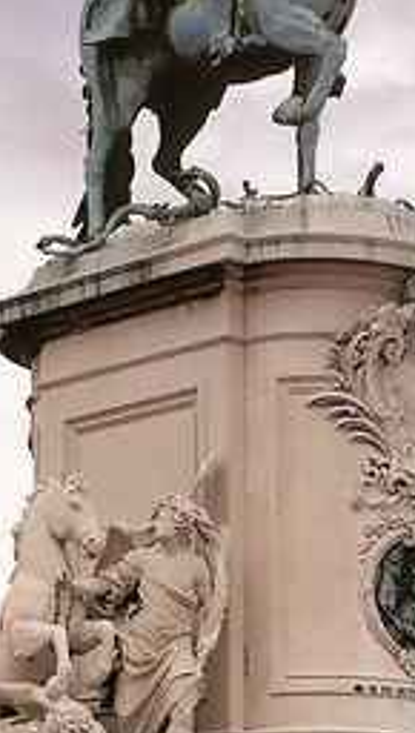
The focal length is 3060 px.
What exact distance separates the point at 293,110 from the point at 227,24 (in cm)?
78

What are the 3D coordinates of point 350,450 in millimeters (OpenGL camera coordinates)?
(980, -578, -20966)

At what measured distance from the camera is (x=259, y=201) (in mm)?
21775

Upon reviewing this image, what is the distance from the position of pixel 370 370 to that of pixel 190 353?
1344mm

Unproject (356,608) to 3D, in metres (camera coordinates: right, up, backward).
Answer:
(1.01, -1.64, -20.69)

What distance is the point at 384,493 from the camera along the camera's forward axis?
20889 mm

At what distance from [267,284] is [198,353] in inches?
27.1

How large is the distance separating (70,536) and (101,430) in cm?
153

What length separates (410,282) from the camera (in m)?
21.2

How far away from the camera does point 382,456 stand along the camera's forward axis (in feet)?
68.8

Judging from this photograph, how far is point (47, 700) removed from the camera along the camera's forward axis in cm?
2014

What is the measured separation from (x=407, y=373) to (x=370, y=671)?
210 cm

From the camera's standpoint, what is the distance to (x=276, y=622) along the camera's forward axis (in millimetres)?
20742

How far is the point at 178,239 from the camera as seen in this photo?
2168cm

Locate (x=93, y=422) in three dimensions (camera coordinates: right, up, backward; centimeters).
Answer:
(-83, -41, -2225)

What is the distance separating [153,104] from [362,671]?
5.25 meters

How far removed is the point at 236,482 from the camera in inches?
827

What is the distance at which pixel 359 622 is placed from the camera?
67.8 ft
